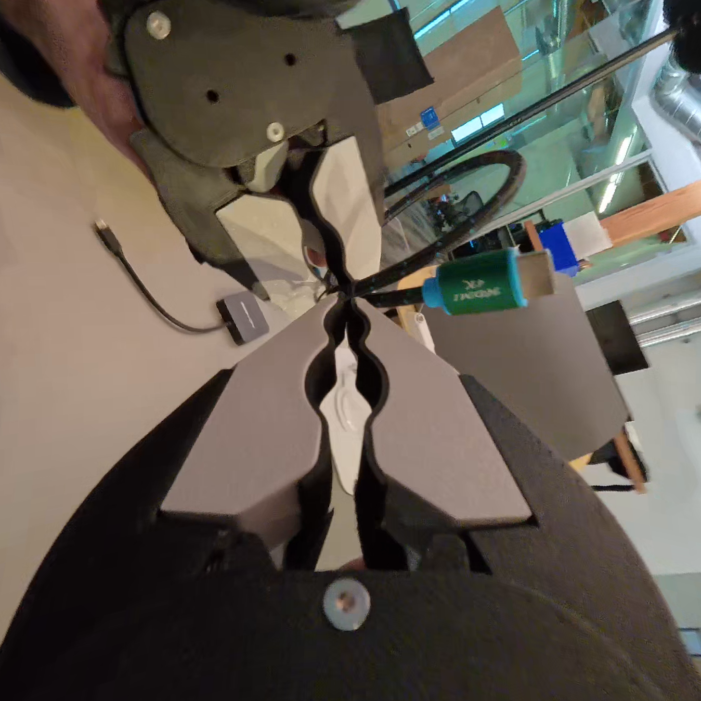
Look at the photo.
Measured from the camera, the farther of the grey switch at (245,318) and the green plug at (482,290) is the grey switch.
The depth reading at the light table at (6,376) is ten inches.
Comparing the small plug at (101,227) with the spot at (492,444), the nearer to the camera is the spot at (492,444).
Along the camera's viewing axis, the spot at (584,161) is one hundred seventy-eight inches out.
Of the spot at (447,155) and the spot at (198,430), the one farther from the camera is the spot at (447,155).
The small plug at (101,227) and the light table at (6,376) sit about six inches from each other.
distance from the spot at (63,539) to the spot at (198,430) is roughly one inch
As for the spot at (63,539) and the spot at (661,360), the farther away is the spot at (661,360).
